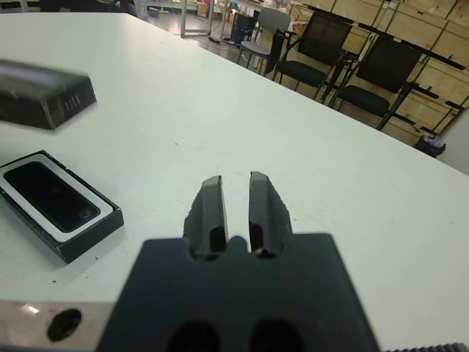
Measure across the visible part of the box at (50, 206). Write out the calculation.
Real size ≈ 5.1 cm
Endpoints: (30, 227), (79, 178)
Size in the image = √((79 − 30)² + (227 − 178)²) = 69 px
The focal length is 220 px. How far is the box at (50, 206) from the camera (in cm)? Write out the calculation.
Distance = focal length × real size / size in the image = 220 × 5.1 / 69 = 16.3 cm
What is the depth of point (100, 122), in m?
0.284
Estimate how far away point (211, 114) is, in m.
0.378
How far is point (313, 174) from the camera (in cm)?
32.1
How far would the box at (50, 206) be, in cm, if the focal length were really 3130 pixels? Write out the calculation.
Distance = focal length × real size / size in the image = 3130 × 5.1 / 69 = 231.3 cm
